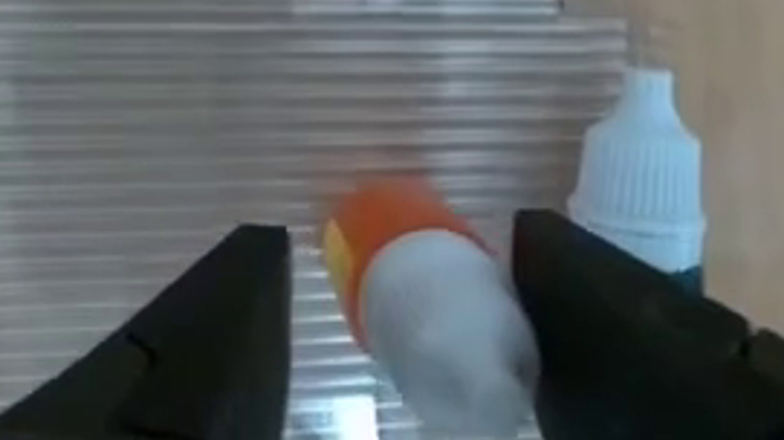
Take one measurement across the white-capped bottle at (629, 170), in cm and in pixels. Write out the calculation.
Physical size ~ 1.6 cm
Endpoints: (580, 170), (701, 170)
Size in pixels = 701 - 580 = 121 px
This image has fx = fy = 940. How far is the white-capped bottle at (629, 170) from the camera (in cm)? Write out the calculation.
Depth = focal length * physical size / size in pixels = 940 * 1.6 / 121 = 12.4 cm
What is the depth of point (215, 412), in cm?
6.1
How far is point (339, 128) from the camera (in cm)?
12.8
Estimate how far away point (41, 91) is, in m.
0.121
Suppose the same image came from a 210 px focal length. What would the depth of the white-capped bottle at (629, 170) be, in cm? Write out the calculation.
Depth = focal length * physical size / size in pixels = 210 * 1.6 / 121 = 2.8 cm
